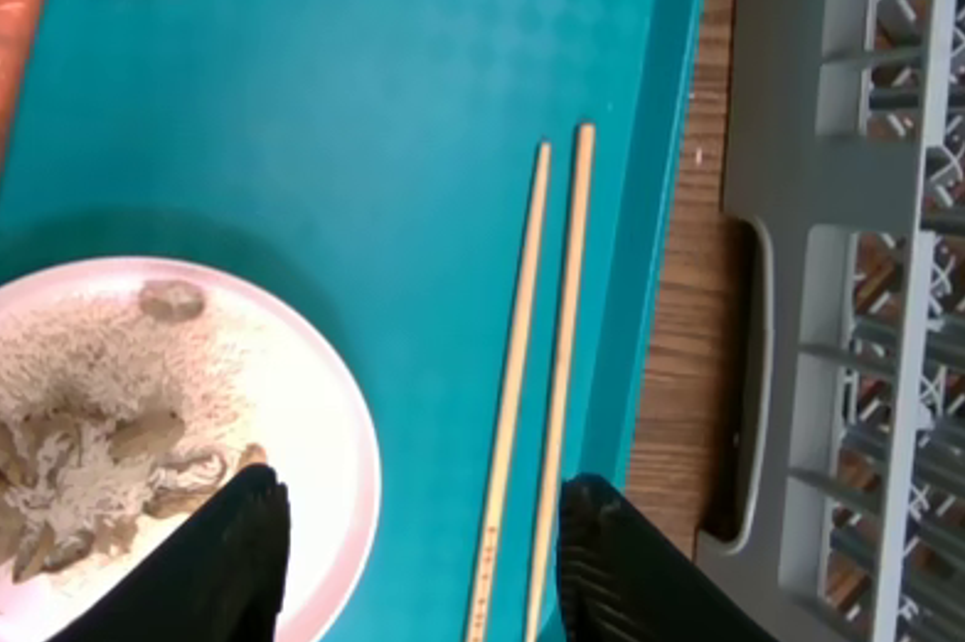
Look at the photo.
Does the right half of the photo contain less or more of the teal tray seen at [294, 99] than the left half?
less
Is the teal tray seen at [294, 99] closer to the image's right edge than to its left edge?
no
